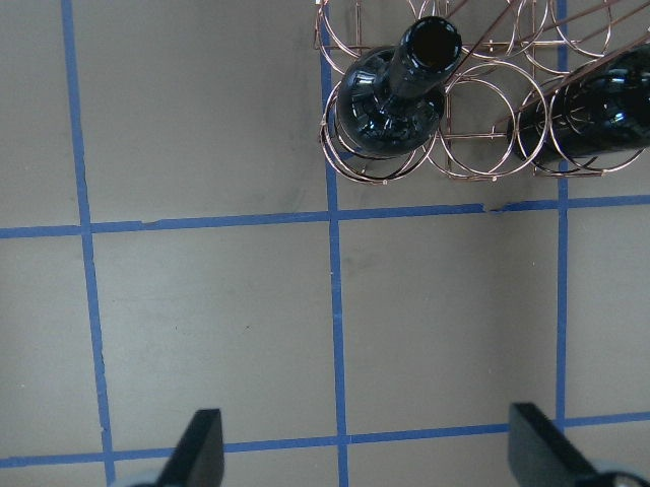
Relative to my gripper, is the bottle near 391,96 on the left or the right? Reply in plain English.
To line up with the bottle near 391,96, the gripper must shift right.
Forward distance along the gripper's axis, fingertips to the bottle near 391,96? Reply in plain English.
Ignoring sideways offset, the bottle near 391,96 is ahead of the fingertips along the gripper's pointing direction by 125 mm.
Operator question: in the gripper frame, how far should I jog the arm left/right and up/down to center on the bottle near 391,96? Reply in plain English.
The sideways and vertical offset from the gripper's axis to the bottle near 391,96 is 25 mm to the right and 133 mm up.
